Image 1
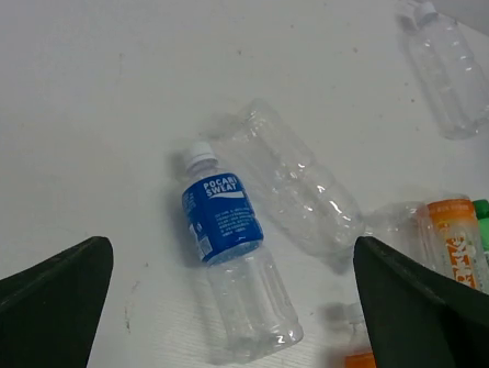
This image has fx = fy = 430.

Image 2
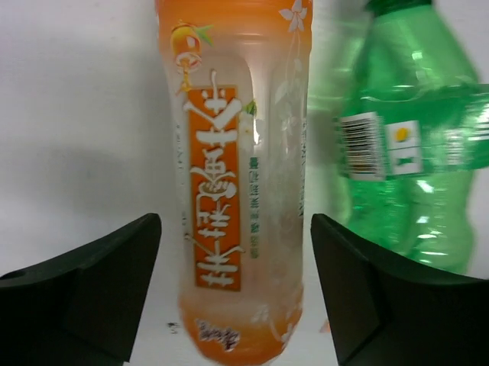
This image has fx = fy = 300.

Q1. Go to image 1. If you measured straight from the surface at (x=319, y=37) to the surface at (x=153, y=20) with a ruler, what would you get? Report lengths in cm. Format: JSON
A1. {"answer_cm": 22.3}

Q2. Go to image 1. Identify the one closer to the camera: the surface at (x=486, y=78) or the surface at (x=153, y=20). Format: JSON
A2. {"answer": "surface at (x=153, y=20)"}

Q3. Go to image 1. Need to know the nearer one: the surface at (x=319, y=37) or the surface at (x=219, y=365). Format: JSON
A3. {"answer": "surface at (x=219, y=365)"}

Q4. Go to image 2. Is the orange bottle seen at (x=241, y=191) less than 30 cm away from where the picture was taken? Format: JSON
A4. {"answer": true}

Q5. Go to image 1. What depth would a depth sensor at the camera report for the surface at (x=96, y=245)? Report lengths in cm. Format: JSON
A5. {"answer_cm": 13.7}

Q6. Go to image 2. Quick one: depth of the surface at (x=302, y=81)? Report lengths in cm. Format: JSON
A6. {"answer_cm": 11.7}

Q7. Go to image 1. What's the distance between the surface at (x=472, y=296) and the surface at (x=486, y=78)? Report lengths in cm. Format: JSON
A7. {"answer_cm": 70.7}

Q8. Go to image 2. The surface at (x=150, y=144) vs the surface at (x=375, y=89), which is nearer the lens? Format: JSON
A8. {"answer": "surface at (x=375, y=89)"}

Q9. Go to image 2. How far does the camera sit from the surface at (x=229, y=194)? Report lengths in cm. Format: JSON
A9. {"answer_cm": 11.9}

